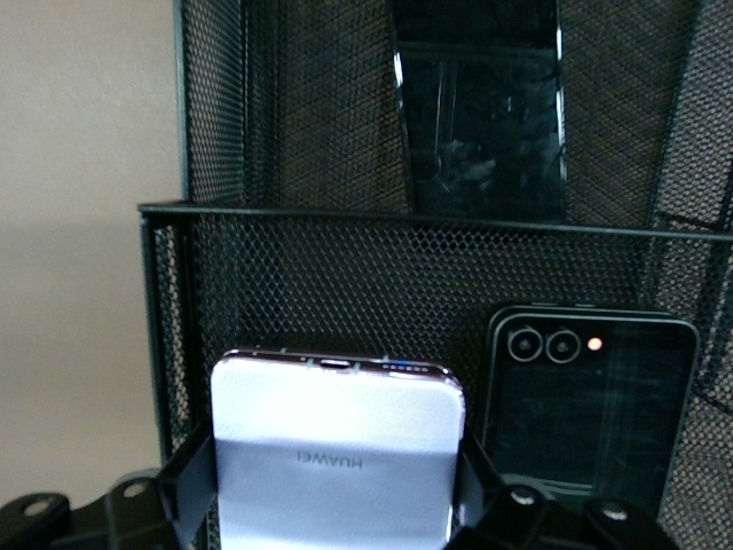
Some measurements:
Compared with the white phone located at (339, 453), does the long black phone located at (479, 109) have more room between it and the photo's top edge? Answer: no
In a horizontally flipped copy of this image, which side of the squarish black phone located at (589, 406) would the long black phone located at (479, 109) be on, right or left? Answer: right
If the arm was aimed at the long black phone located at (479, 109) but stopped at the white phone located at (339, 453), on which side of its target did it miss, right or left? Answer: left
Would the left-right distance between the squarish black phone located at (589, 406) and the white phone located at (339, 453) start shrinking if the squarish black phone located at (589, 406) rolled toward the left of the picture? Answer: yes
